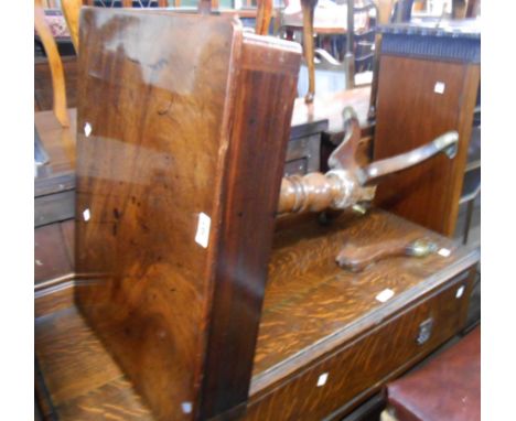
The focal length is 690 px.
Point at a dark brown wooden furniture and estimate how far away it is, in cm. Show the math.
Position in the image: (425, 114)
Edge pixels: (422, 224), (429, 25)
Span in pixels = √((429 - 422)² + (224 - 25)²) = 199 px
True span ≈ 56.6 cm
Depth = focal length × true span / span in pixels = 690 × 56.6 / 199 = 196.3 cm
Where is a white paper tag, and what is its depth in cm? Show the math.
Position in the image: (203, 229)
Edge pixels: (202, 245), (204, 214)
Span in pixels = √((204 - 202)² + (245 - 214)²) = 31 px
True span ≈ 5.3 cm
Depth = focal length × true span / span in pixels = 690 × 5.3 / 31 = 118.0 cm
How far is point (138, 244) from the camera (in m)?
1.37
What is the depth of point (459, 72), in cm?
183.5
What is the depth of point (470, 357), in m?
1.60
